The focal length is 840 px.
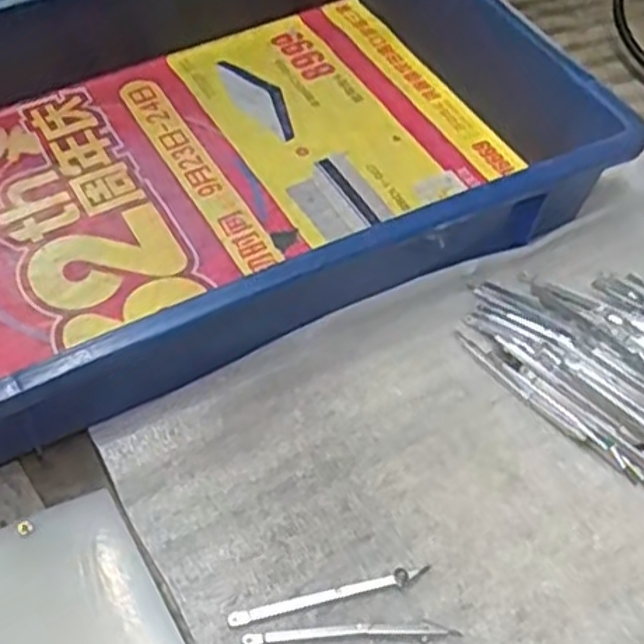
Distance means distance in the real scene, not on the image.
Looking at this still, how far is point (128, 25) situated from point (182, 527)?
34.3cm

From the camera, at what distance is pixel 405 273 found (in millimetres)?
467

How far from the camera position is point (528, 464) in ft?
1.41

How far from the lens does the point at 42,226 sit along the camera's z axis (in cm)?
49.4

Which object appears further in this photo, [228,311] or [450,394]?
[450,394]

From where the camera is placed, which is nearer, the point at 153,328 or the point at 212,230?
the point at 153,328

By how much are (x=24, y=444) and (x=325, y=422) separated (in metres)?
0.15

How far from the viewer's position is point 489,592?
388mm

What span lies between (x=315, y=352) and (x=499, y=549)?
0.446 ft

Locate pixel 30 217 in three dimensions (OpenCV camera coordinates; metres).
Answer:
(-0.175, -0.063, 0.497)

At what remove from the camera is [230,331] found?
0.41 meters

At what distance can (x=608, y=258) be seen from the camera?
1.678 ft

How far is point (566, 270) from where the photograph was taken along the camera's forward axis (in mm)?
503

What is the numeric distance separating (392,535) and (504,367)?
0.12 m

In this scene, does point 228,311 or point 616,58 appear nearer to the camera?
point 228,311

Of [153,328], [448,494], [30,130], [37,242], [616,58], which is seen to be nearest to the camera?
[153,328]

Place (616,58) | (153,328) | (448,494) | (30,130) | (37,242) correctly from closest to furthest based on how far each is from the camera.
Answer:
(153,328), (448,494), (37,242), (30,130), (616,58)

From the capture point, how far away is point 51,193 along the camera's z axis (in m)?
0.51

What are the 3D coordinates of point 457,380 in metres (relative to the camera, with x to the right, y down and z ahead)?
(0.072, 0.032, 0.458)

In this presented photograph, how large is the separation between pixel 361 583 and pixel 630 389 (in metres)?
0.17

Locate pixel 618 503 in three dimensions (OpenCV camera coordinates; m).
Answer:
(0.144, 0.089, 0.420)

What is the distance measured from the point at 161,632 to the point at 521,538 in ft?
0.58

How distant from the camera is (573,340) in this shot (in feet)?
1.48
